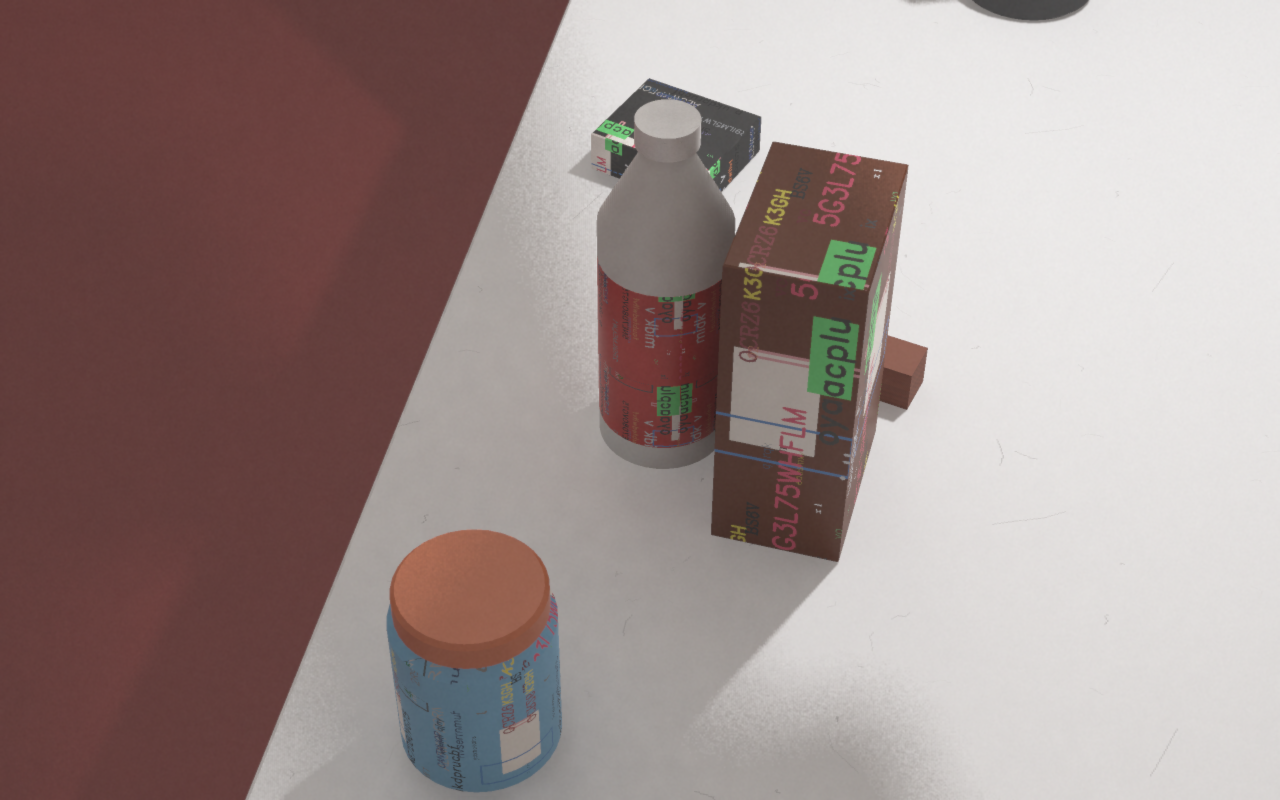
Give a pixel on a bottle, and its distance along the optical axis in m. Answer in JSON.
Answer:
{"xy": [661, 294], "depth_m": 0.893}

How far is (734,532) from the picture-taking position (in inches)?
36.74

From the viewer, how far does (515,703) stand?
31.13 inches

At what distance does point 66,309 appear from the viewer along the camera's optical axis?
2.153 meters

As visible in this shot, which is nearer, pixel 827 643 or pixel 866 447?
pixel 827 643

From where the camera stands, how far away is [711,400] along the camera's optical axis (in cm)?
95.3

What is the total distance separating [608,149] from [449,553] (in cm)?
40.0

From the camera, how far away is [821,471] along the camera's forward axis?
88.8cm

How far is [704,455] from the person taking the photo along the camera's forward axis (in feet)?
3.204

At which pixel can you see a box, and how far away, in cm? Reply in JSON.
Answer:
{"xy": [804, 347], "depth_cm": 84.0}

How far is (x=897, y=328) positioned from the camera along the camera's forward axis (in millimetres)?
1050

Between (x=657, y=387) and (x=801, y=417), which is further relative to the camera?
(x=657, y=387)

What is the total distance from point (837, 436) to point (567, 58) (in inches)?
17.89

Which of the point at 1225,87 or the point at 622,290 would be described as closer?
the point at 622,290

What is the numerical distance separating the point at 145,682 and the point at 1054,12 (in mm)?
1027

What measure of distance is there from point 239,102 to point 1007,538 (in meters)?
1.708

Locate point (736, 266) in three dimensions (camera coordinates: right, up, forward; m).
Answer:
(0.041, 0.057, 0.821)

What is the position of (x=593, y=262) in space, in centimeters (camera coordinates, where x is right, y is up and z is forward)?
(-2.6, 7.7, 108.9)

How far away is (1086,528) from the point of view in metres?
0.944
